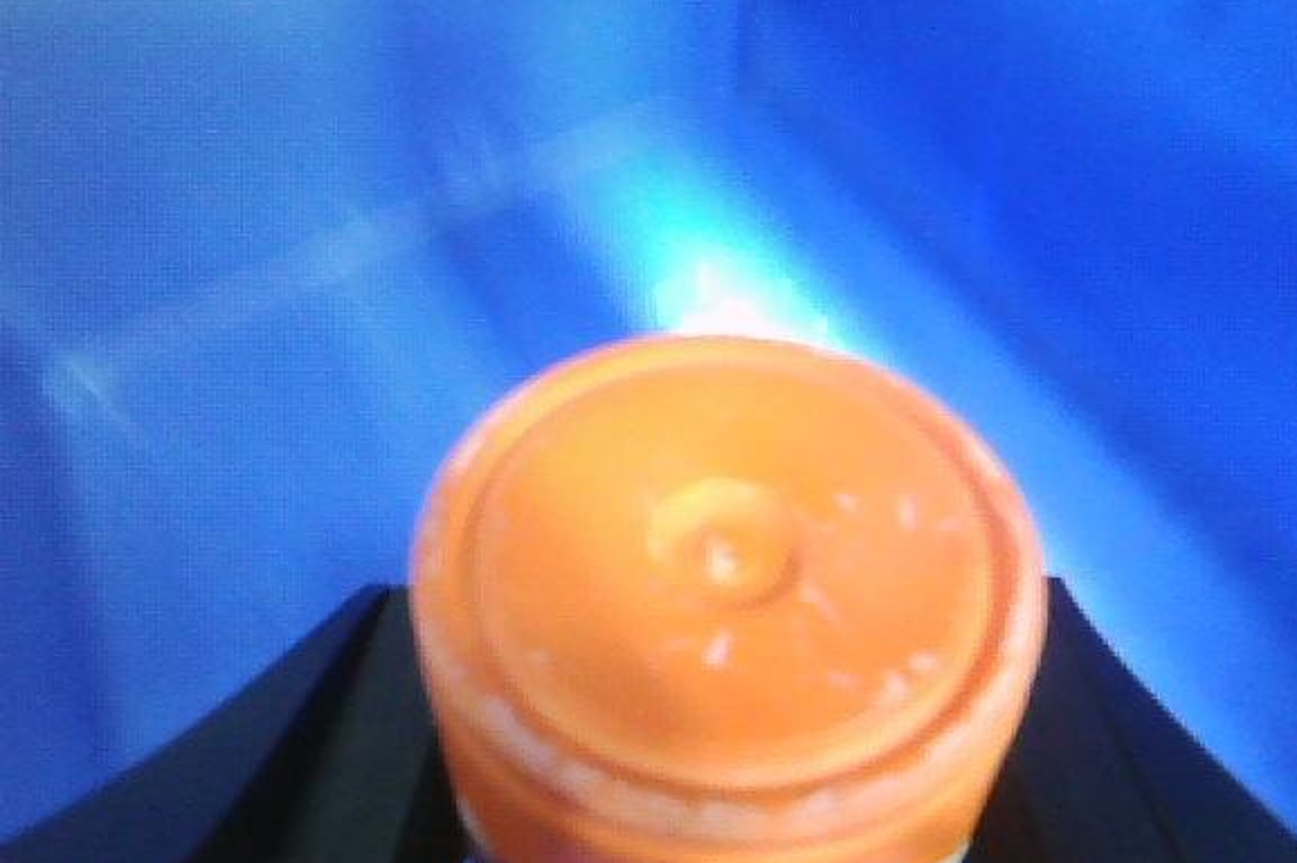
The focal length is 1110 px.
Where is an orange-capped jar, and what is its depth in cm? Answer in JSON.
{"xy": [731, 578], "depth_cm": 8.1}
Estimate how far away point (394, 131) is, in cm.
36.7
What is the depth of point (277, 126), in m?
0.34
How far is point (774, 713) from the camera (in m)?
0.07
